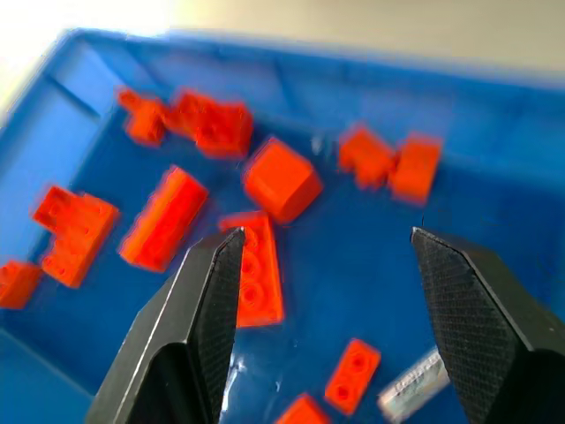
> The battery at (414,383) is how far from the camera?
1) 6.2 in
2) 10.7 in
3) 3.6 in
1
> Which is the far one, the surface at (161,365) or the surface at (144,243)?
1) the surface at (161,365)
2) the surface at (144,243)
2
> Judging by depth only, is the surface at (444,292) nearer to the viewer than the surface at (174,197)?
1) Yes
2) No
1
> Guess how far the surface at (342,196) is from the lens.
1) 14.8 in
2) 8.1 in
2
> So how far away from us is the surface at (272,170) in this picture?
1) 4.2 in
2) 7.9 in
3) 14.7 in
2
